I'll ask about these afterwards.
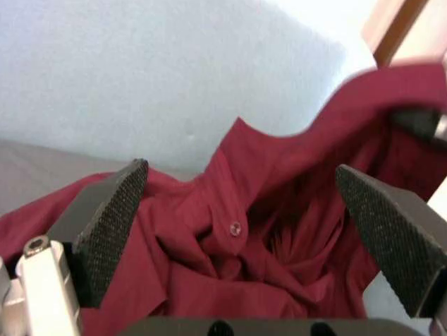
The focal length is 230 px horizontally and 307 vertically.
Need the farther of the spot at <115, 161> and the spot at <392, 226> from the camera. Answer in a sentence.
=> The spot at <115, 161> lies farther out.
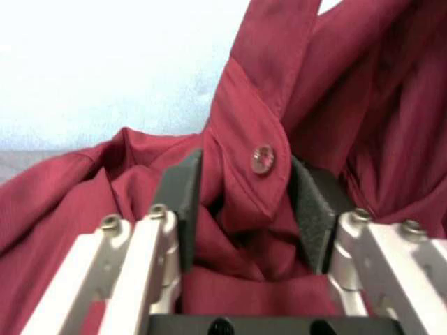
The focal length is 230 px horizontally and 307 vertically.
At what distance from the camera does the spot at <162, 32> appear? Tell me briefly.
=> About 0.371 metres.
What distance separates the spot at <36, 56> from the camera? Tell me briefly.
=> Around 0.341 metres.
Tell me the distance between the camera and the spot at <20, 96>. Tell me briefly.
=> 0.360 metres from the camera.
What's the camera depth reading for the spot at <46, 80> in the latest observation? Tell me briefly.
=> About 0.359 metres.
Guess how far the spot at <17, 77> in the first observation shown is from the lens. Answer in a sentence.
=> It's roughly 0.400 metres from the lens.
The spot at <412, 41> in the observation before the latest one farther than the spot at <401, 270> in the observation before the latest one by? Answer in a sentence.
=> Depth difference is 0.652 metres.
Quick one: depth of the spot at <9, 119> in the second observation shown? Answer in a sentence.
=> Its depth is about 0.372 metres.
